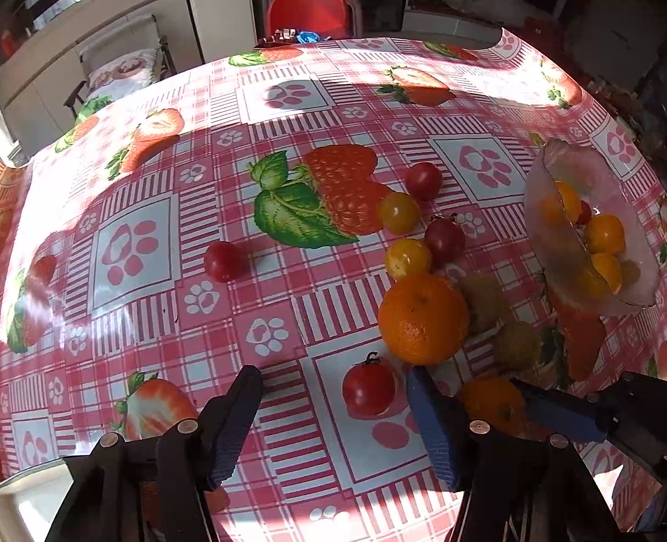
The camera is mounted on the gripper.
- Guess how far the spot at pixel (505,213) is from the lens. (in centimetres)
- 16.5 cm.
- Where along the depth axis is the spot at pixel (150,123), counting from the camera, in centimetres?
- 20.2 cm.
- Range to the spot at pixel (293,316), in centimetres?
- 13.2 cm.
